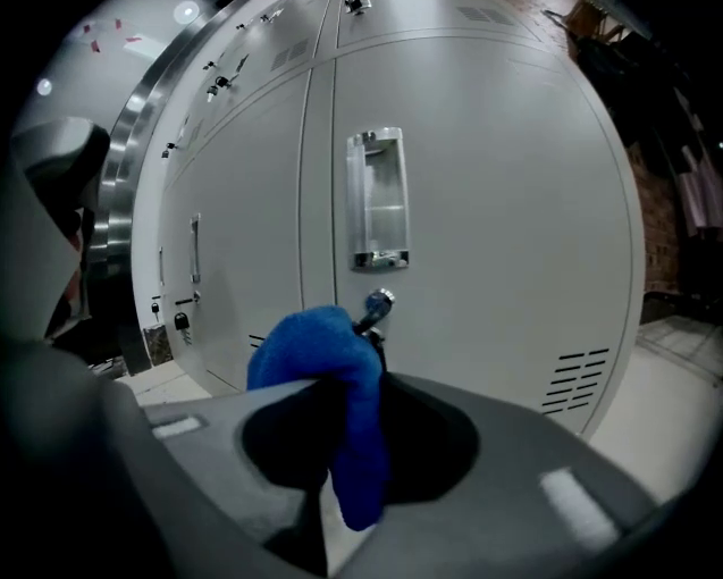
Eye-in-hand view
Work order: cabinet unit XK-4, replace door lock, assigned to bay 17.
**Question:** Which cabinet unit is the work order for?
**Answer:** The work order is for cabinet unit XK-4.

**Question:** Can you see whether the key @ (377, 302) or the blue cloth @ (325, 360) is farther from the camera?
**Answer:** key

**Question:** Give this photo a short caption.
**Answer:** Gripper holding cloth by metal lockers

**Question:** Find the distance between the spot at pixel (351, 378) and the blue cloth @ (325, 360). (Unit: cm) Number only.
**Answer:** 1.9

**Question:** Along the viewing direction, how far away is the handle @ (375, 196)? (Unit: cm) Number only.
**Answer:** 11.0

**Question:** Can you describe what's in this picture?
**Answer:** A gripper holds a blue cloth in front of light grey metal cabinets with shiny handles, locks and keys, seen through a wide-angle lens.

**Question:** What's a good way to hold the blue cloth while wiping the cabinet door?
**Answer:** Grip it firmly, keeping it clear of the key

